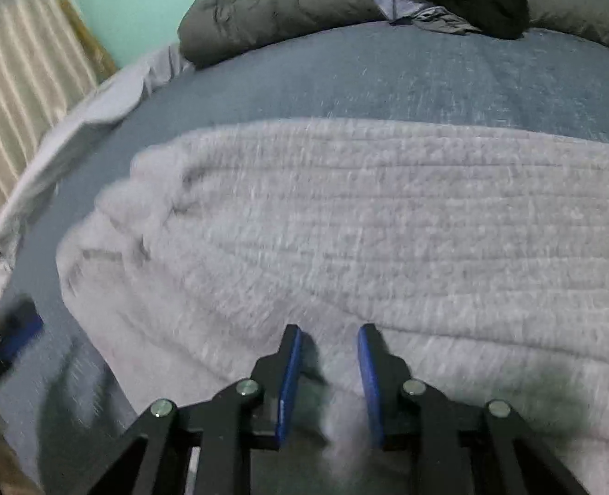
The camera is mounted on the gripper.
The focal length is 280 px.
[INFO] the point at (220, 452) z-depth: 5.1 cm.
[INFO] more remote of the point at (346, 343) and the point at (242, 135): The point at (242, 135).
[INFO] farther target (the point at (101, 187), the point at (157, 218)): The point at (101, 187).
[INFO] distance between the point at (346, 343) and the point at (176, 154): 16.9 cm.
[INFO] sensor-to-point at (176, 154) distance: 18.1 cm.
